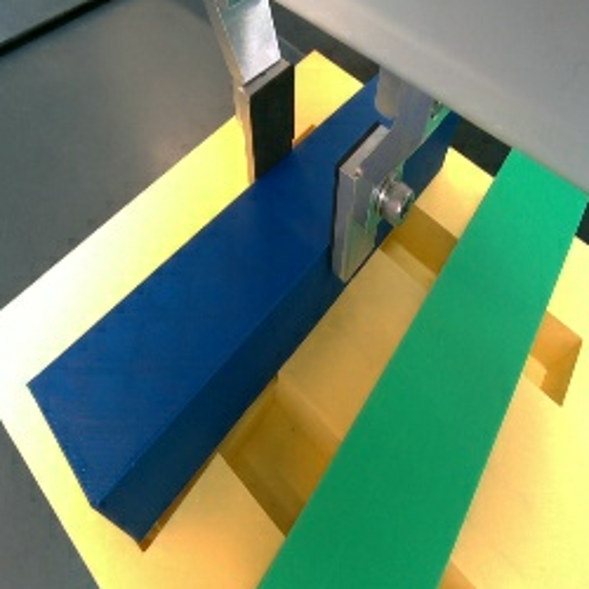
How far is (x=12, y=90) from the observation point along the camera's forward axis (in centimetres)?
28.3

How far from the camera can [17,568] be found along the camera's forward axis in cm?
15.6

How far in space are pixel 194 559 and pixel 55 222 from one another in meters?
0.20

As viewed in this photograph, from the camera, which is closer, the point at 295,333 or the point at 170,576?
the point at 170,576

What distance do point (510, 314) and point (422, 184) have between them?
79 millimetres

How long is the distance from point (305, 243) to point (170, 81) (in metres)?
0.23

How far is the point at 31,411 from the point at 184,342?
2.53 inches

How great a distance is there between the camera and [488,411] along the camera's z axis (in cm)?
12.0

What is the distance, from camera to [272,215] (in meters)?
0.15

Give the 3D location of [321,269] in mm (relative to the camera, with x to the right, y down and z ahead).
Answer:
(11, -7, 148)

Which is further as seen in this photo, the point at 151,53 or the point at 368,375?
the point at 151,53

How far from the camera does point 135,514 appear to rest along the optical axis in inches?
4.60

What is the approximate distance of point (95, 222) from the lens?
237mm

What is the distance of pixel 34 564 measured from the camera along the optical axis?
0.16 metres

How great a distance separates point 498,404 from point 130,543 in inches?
4.94

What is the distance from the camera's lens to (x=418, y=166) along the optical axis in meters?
0.18

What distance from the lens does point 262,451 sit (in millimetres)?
158

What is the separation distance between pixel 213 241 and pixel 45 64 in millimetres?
268

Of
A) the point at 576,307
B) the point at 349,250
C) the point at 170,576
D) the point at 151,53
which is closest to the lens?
the point at 170,576

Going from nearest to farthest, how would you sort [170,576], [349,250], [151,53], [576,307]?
[170,576], [349,250], [576,307], [151,53]

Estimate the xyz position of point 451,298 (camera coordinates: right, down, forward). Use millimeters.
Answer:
(59, 1, 138)

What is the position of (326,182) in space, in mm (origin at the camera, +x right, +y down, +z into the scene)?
(14, -37, 162)
